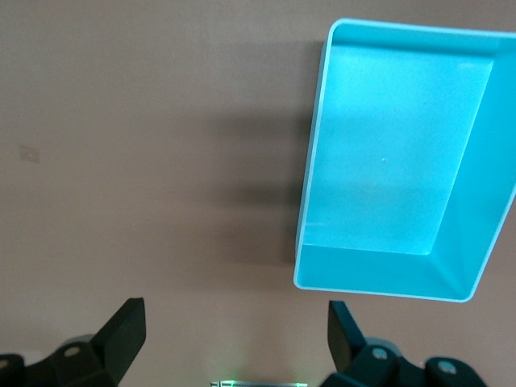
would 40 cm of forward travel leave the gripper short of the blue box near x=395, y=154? no
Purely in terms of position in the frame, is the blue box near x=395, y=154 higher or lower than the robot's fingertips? higher
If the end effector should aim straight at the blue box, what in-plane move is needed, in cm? right 20.8 cm, up 8.4 cm
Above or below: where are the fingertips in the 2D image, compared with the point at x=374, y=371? above
